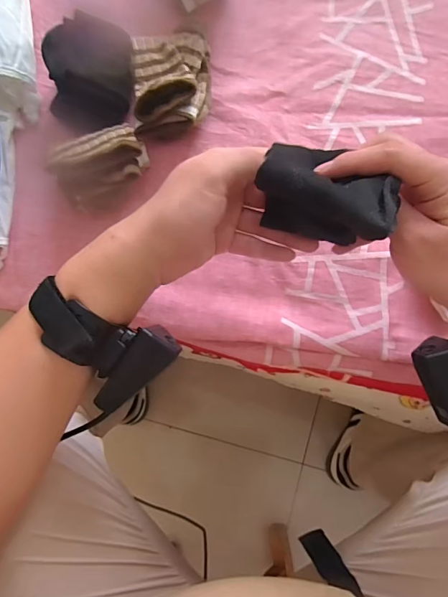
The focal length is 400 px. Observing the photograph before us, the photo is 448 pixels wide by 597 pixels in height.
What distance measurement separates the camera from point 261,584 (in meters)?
0.339

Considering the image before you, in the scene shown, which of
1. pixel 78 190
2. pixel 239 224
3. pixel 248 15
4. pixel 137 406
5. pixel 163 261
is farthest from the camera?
pixel 137 406

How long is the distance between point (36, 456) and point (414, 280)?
0.297 meters

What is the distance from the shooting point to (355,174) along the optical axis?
0.271 meters

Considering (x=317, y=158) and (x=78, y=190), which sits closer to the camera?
(x=317, y=158)

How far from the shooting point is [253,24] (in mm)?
425

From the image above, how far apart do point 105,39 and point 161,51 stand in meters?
0.057

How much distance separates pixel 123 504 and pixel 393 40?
0.562m

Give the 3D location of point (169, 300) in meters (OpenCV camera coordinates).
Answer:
(-0.054, 0.002, 0.391)

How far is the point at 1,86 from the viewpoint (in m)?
0.392

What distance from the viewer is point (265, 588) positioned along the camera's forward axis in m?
0.335

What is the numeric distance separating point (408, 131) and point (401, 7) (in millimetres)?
138

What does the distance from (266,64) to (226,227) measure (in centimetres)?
21.3

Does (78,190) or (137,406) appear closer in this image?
(78,190)

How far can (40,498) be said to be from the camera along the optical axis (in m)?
0.339

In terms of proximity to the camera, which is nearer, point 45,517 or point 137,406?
point 45,517

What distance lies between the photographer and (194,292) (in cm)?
39.7

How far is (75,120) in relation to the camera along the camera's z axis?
420 mm

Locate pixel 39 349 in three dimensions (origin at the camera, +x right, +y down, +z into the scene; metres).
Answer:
(-0.120, 0.033, 0.261)

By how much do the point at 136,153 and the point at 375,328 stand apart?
27.8cm

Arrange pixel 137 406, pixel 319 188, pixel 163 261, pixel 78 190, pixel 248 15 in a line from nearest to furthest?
pixel 319 188 < pixel 163 261 < pixel 78 190 < pixel 248 15 < pixel 137 406

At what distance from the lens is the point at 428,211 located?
0.888 ft

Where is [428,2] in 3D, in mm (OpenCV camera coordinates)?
(215, -311, 421)
